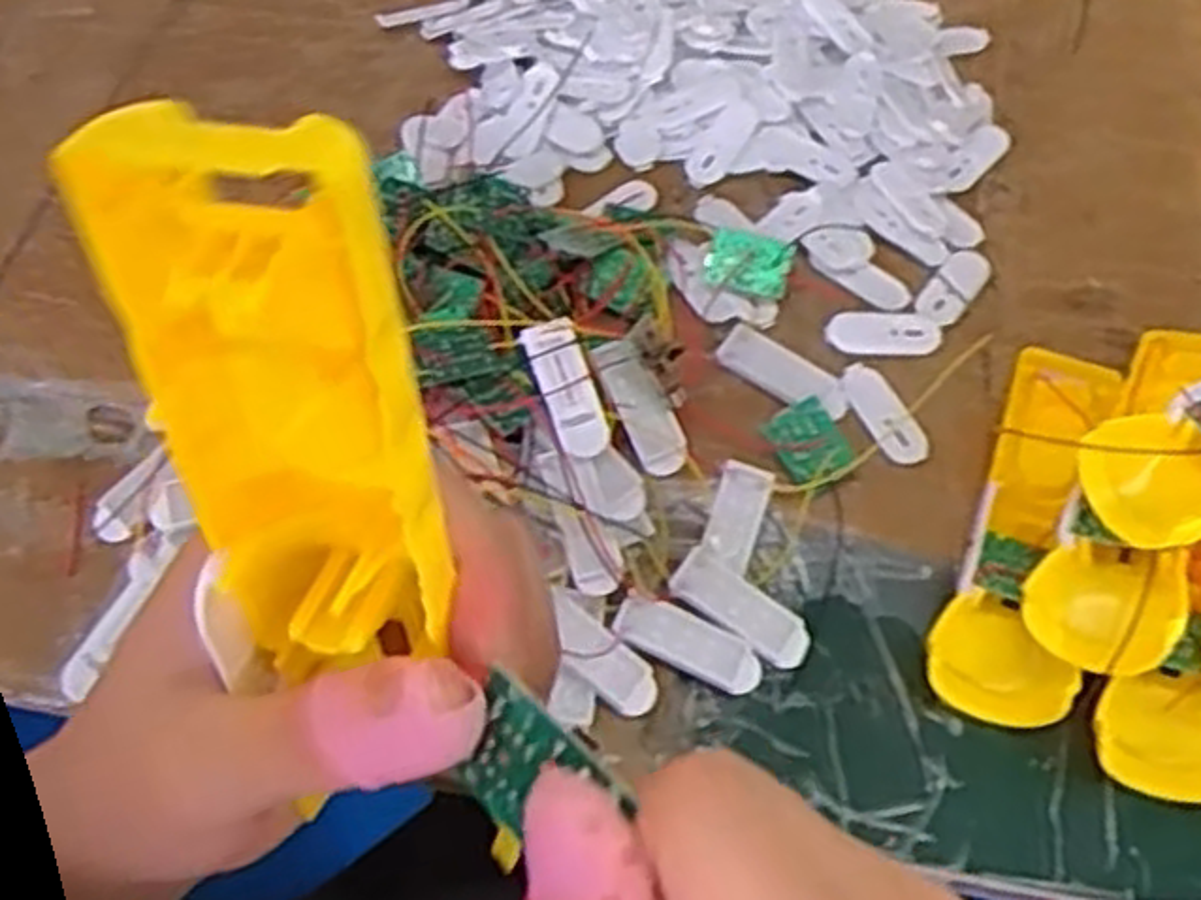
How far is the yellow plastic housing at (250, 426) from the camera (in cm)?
19.2
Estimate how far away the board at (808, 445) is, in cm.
50.5
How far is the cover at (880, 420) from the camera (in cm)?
52.4
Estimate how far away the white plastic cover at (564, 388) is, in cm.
48.9
